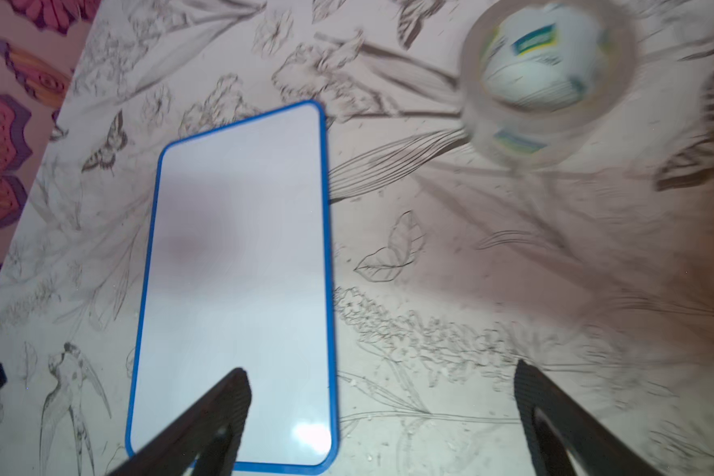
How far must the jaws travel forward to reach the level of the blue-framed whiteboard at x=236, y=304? 0.134 m
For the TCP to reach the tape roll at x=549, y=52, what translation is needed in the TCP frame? 0.124 m to the right, 0.107 m up, 0.176 m forward
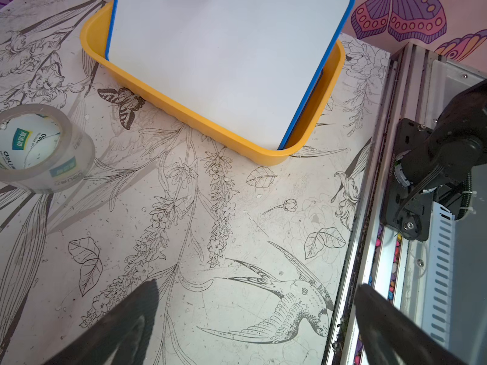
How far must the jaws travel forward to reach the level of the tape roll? 0.216 m
